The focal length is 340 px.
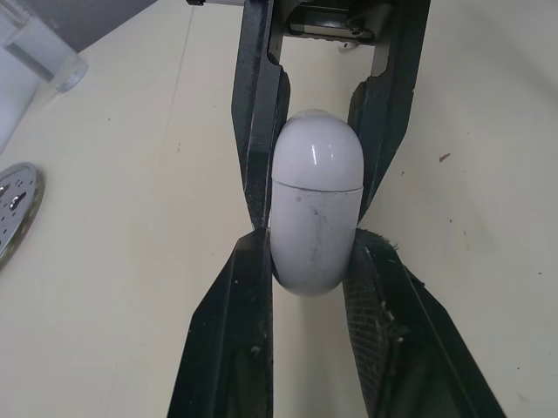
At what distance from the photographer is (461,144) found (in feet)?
0.597

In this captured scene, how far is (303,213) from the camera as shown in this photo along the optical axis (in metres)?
0.075

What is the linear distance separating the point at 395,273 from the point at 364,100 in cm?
5.1

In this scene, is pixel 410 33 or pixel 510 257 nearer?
pixel 410 33

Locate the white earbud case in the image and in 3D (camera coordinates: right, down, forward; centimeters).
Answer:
(316,210), at (0.8, 0.0, 7.5)

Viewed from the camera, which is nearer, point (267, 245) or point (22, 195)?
point (267, 245)

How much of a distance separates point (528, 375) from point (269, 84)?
0.137 m

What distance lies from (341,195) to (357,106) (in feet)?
0.125

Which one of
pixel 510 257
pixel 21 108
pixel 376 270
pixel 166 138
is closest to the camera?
pixel 376 270

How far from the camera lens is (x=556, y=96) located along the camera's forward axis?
171 mm

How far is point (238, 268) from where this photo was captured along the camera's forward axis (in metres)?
0.069

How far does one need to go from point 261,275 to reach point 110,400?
19.0cm

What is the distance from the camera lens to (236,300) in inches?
2.63

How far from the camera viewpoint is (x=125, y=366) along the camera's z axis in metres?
0.207

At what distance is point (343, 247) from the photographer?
0.079 metres

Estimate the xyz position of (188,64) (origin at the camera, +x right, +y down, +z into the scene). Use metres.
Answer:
(-0.102, -0.168, 0.390)

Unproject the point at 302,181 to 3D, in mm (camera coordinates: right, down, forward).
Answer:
(5, -6, 74)

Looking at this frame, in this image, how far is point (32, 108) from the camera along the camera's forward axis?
22.88 inches
